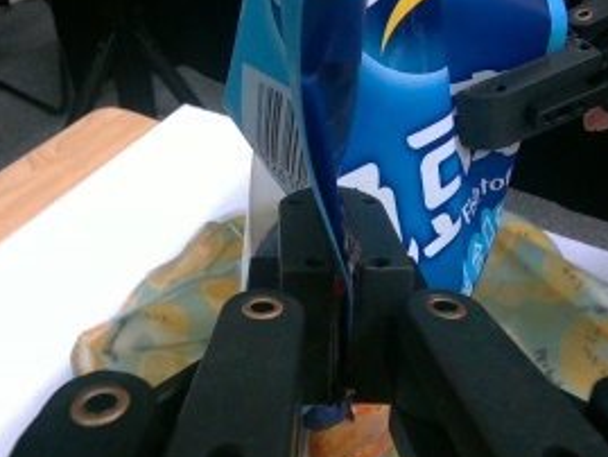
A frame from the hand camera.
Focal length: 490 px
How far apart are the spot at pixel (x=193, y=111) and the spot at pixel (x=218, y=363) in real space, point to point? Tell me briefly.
It's about 0.426 m.
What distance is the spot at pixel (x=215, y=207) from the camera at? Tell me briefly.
Roughly 0.374 m.
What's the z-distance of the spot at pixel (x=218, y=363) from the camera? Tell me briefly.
The spot at pixel (x=218, y=363) sits about 0.063 m away.
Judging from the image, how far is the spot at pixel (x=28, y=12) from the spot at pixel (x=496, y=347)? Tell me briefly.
The distance is about 2.499 m.
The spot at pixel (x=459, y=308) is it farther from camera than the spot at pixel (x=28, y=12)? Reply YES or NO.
NO
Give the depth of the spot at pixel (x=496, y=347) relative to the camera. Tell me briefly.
Its depth is about 0.068 m.
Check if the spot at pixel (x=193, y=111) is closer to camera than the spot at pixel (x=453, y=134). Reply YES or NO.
NO
